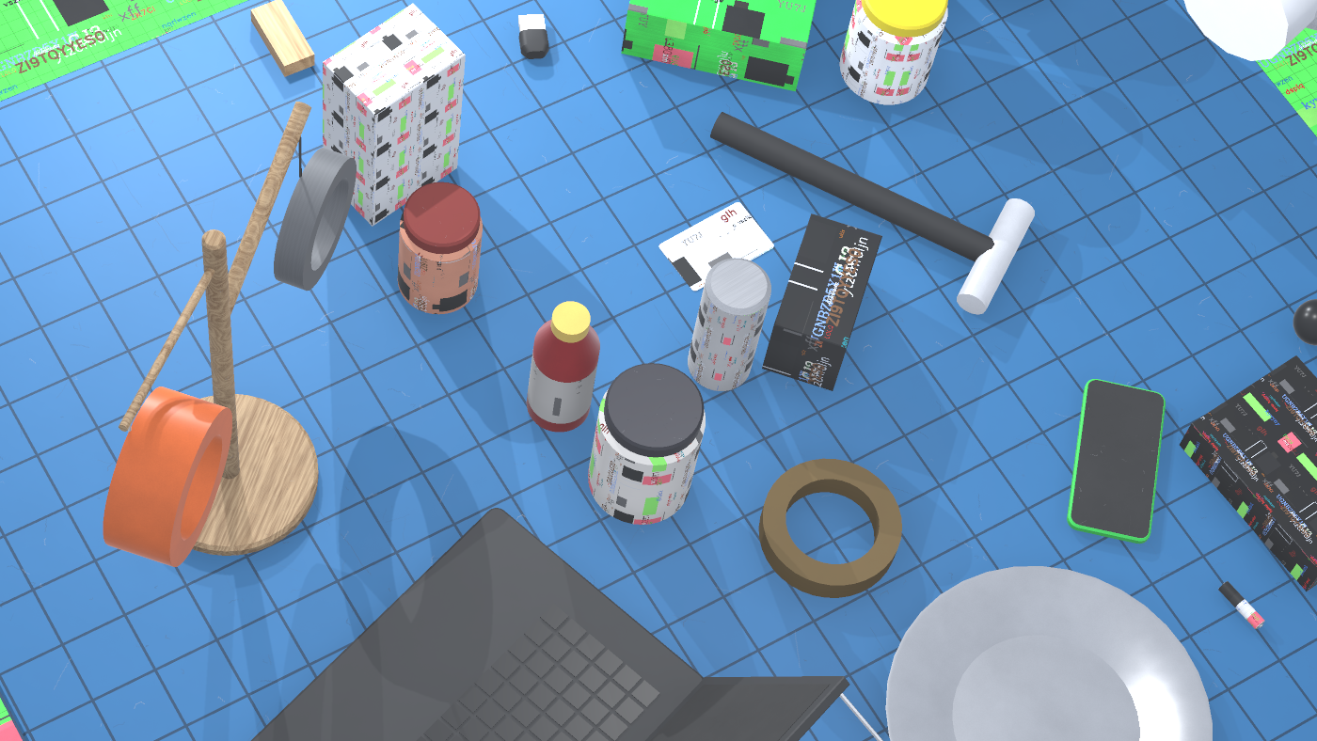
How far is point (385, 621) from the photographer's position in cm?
219.8

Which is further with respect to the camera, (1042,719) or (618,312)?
(618,312)

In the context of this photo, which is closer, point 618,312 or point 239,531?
point 239,531

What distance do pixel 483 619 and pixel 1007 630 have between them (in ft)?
1.373

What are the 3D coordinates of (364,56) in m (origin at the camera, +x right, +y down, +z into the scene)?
(-0.236, -0.251, 2.263)

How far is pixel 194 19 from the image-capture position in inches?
131.33

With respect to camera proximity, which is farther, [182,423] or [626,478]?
[626,478]

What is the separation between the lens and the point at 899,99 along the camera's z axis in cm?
248.6

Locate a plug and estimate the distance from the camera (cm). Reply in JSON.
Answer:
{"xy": [532, 36], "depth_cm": 247.4}

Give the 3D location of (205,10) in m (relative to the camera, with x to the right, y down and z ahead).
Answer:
(-0.536, -0.426, 3.343)

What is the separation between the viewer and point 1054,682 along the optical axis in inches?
88.16

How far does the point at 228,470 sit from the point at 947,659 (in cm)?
58.8

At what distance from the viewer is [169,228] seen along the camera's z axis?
2.362 meters

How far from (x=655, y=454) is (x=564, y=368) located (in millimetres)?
110

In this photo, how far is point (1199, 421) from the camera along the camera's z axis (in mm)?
2327

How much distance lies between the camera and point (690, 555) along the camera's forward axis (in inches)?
89.18

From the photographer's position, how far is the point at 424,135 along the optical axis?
7.640 ft

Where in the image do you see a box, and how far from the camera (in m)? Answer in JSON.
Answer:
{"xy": [394, 110], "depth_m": 2.256}

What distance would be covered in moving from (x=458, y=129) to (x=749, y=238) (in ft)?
0.871
